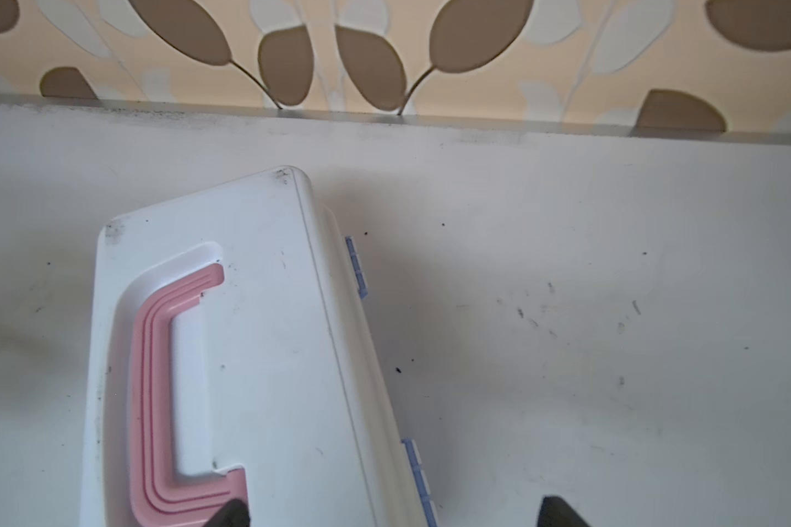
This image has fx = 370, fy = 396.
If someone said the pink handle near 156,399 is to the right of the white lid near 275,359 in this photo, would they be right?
No
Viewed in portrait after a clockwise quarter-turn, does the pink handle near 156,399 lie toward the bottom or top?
Top
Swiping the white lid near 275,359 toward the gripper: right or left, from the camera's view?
Right
